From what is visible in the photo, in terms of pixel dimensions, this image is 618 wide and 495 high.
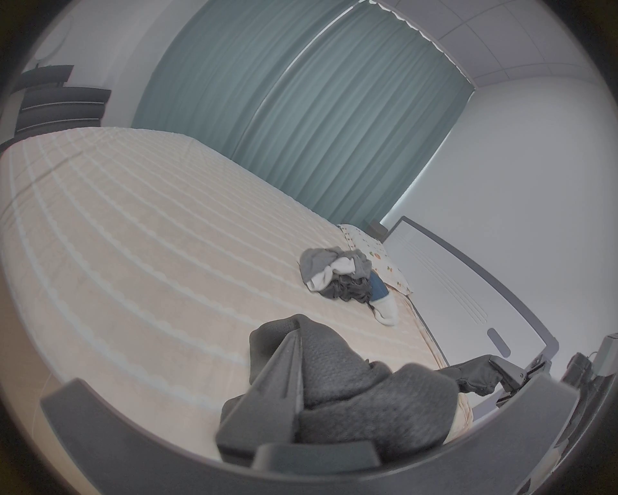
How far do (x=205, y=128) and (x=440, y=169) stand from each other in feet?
7.785

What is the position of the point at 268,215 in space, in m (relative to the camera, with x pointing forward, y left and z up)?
(0.738, 0.179, 0.144)

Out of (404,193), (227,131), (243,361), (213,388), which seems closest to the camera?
(213,388)

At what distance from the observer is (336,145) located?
4.772ft

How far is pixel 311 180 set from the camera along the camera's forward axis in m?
1.614

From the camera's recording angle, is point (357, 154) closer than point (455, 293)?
No

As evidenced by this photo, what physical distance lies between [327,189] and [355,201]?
13.12 inches

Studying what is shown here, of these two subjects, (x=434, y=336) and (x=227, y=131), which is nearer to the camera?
(x=434, y=336)

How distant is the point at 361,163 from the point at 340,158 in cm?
22.6

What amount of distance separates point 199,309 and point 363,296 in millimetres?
530

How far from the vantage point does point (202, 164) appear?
0.757 metres

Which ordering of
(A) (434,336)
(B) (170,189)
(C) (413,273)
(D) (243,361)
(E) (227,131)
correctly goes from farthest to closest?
1. (E) (227,131)
2. (C) (413,273)
3. (A) (434,336)
4. (B) (170,189)
5. (D) (243,361)

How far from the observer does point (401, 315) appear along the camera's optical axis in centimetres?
73.5

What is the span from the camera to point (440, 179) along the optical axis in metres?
1.187

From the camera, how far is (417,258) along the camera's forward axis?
41.10 inches

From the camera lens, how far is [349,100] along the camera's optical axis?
1243 mm

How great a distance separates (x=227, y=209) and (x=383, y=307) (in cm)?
66.4

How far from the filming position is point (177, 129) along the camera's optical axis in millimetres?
1312

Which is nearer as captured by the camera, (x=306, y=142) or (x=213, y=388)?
(x=213, y=388)

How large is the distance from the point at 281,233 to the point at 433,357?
88.9 cm

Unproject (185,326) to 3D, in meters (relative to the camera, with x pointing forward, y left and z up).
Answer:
(0.203, 0.185, -0.120)

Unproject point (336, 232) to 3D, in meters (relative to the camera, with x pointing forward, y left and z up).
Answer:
(1.257, -0.220, 0.110)

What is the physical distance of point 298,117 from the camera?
4.384 feet
